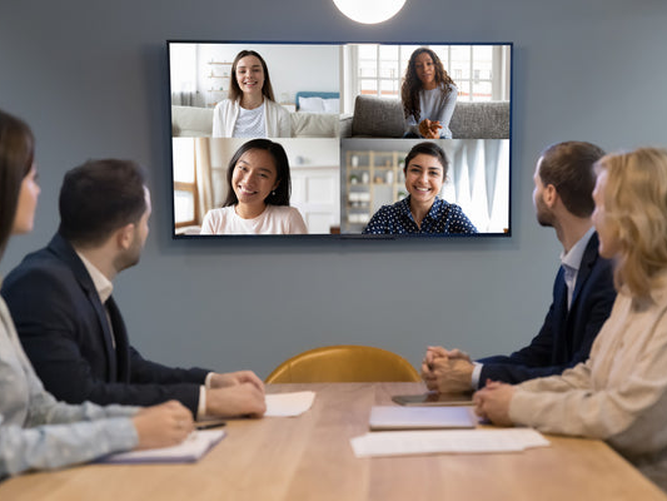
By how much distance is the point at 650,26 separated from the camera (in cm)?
431

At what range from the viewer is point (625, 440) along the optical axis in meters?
1.83

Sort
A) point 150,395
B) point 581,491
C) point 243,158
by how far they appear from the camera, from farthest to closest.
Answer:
1. point 243,158
2. point 150,395
3. point 581,491

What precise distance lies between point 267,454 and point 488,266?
283cm

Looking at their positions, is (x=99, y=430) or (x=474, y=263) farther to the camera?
(x=474, y=263)

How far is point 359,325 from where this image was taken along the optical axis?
4.34 metres

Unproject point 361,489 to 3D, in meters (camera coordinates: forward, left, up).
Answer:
(1.46, -0.05, -0.44)

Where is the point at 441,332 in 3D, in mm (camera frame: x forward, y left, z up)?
(4365, -596, -454)

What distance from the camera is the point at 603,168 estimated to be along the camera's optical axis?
6.77ft

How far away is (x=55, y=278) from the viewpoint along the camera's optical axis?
6.79ft

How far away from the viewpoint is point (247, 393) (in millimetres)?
2068

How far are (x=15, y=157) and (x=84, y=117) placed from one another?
286 cm

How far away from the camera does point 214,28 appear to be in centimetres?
422

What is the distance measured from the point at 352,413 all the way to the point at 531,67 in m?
2.79

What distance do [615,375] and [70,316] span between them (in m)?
1.39

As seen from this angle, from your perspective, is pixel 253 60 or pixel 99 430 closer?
pixel 99 430

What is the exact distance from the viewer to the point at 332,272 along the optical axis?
14.2 feet

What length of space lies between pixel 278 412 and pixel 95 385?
488 millimetres

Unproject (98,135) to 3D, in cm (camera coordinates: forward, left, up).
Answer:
(427, 129, 63)

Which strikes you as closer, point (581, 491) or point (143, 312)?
point (581, 491)

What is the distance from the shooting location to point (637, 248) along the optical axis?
6.27ft

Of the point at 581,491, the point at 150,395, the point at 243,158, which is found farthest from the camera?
the point at 243,158

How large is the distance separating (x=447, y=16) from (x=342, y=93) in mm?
714
